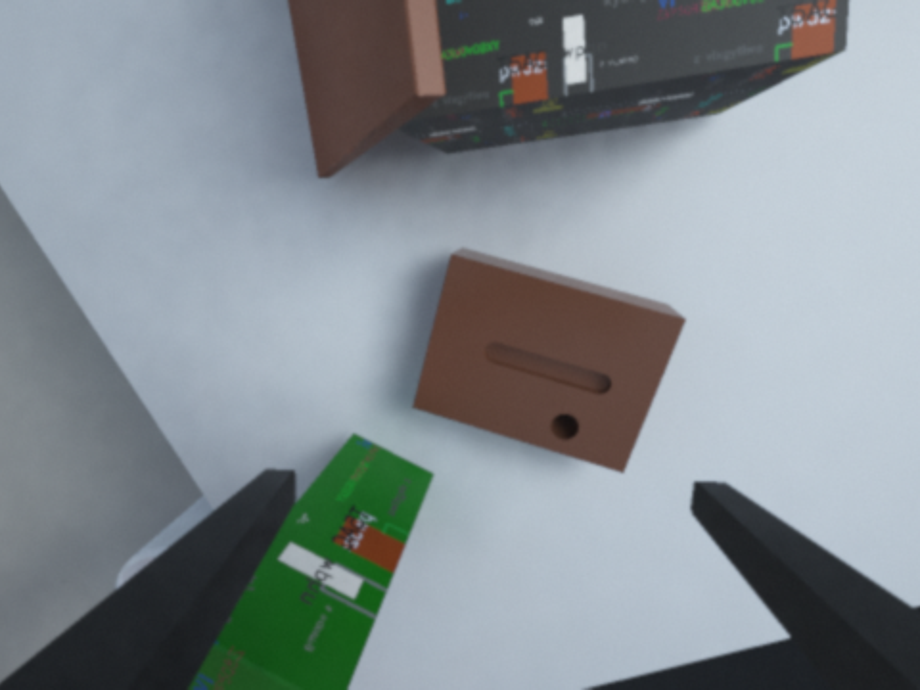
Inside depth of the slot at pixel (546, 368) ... 0.005 m
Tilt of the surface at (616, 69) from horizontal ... 0°
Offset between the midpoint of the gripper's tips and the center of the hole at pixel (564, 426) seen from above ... 0.030 m
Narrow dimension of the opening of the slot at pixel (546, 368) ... 0.009 m
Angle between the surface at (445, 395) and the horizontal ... 0°
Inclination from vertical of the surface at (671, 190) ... 90°
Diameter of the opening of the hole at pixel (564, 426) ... 0.011 m
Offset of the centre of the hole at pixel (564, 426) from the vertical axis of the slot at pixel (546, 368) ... 0.026 m
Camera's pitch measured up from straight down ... 18°
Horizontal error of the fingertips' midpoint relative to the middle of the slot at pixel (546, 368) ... 0.013 m
